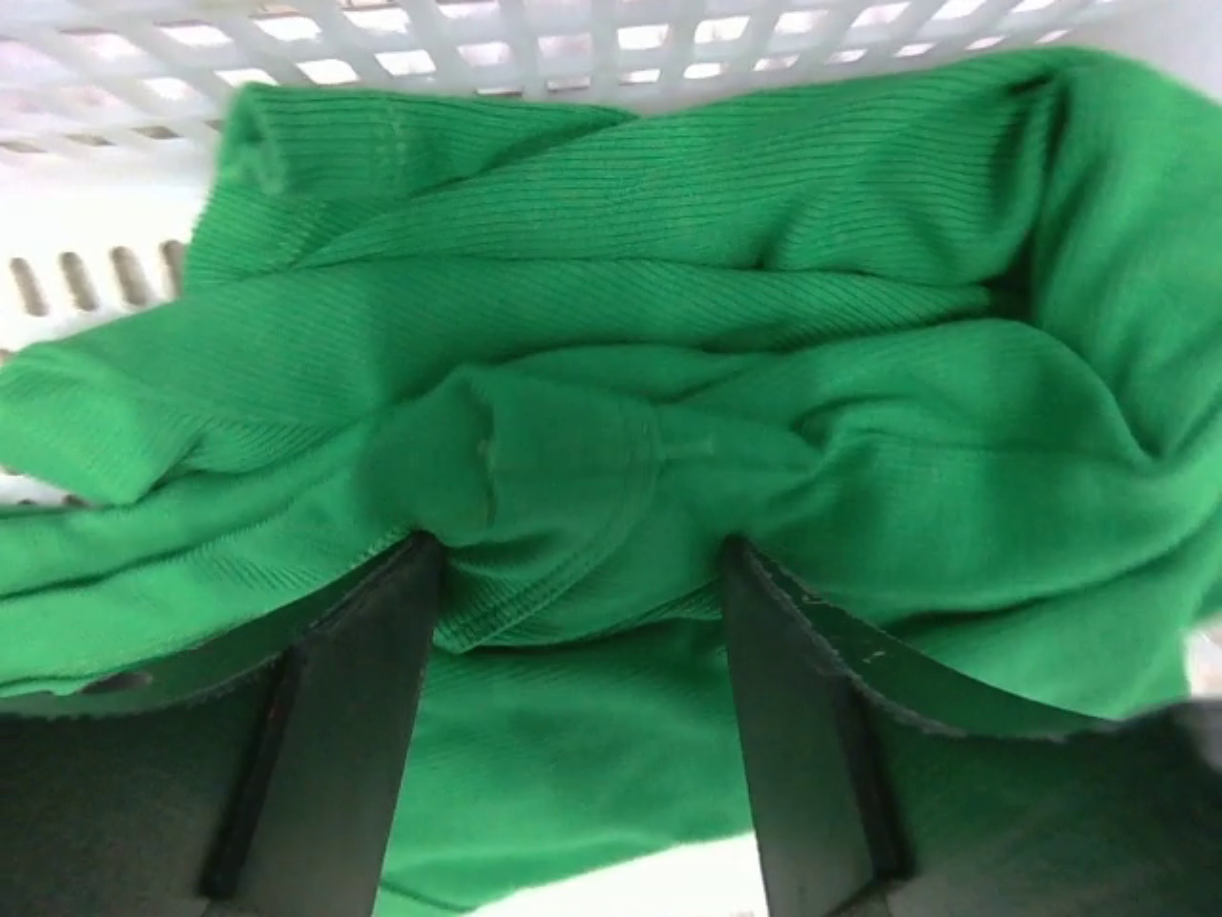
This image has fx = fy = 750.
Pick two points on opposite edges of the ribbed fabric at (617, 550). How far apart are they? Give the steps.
True size ≈ 15.8 cm
Endpoints: (597, 109), (631, 855)
Size in pixels = sqrt((631 - 597)^2 + (855 - 109)^2) = 747 px
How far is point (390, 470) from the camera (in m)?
0.14
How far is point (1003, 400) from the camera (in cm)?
13.3
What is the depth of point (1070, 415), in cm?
13.0
